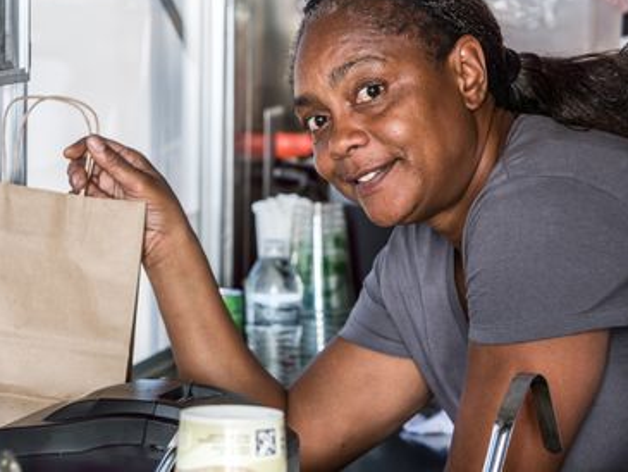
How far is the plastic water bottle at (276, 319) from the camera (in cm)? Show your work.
Edge pixels: (277, 239), (277, 380)
True span ≈ 18.5 cm
Span in the image = 380 - 239 = 141 px
Focal length ≈ 2300 px
Distance from the camera = focal length × true span / span in the image = 2300 × 18.5 / 141 = 301.8 cm
